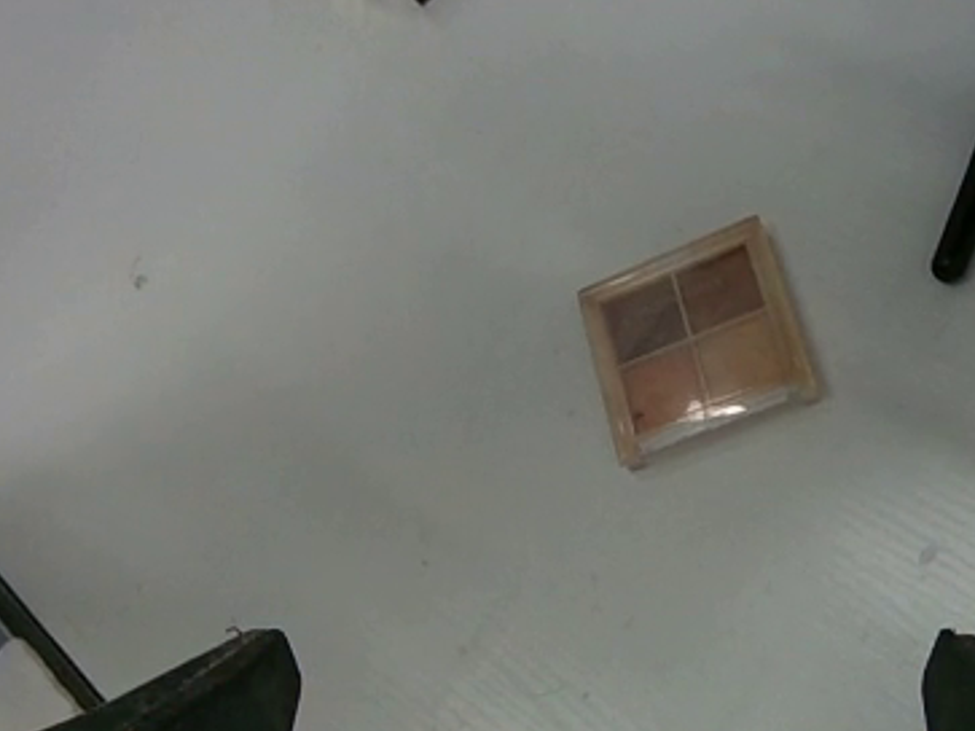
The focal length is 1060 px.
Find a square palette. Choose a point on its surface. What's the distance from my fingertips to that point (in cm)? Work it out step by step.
Where the fingertips would meet: pixel (603, 652), depth ≈ 14.9 cm
Square palette: pixel (694, 339), depth ≈ 34.9 cm
Ahead = object depth − fingertip depth = 34.9 − 14.9 = 20.0 cm
Right of the fingertips ≈ 3.0 cm
Down from the fingertips ≈ -7.5 cm
Distance = √(ahead² + right² + down²) = √(20.0² + 3.0² + (-7.5)²) = 21.6 cm
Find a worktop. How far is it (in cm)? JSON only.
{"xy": [291, 267], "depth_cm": 43.7}
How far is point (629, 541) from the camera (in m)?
0.343
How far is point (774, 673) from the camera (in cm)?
31.3
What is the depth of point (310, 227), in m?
0.439
